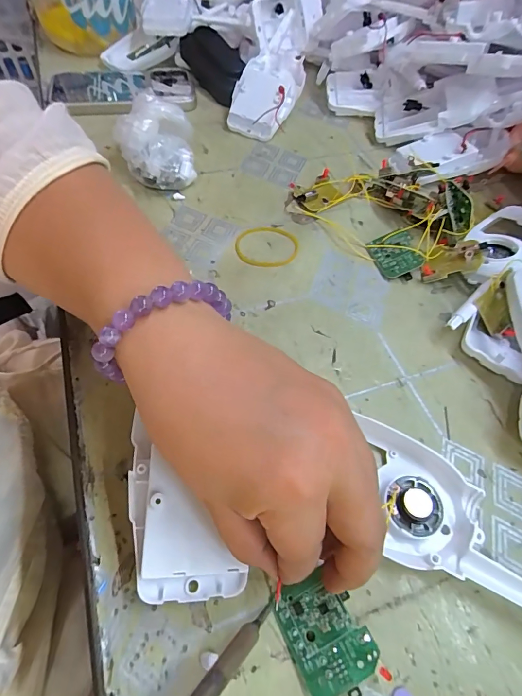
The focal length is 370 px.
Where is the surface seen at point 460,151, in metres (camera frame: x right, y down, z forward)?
(0.184, -0.181, 0.345)

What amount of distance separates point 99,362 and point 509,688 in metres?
0.225

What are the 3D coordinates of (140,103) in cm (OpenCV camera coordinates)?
(-10.0, -20.3, 31.0)

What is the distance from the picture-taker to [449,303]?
0.285 metres

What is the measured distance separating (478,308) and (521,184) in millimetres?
196

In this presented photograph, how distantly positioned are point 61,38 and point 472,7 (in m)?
0.455

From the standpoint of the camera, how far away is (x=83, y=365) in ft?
0.752

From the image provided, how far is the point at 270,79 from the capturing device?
39.3 cm

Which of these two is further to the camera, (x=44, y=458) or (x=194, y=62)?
(x=194, y=62)

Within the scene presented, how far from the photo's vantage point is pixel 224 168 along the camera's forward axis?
1.175 ft

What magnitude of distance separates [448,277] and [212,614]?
27.5 cm

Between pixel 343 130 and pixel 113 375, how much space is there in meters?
0.388

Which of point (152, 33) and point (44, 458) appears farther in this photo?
point (152, 33)

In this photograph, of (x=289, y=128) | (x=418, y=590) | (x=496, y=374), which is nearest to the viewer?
(x=418, y=590)

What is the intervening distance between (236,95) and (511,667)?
48.0cm

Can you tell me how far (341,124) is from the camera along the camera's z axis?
1.366 ft

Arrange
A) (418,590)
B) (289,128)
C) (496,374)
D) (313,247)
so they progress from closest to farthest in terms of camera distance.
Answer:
(418,590)
(496,374)
(313,247)
(289,128)

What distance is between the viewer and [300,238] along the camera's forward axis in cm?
30.8

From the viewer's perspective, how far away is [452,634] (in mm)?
173

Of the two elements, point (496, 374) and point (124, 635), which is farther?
point (496, 374)

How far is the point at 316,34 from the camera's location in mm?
427

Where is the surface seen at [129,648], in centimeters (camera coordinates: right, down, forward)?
(-5.6, 12.8, 16.0)

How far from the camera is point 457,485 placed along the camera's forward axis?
0.650ft
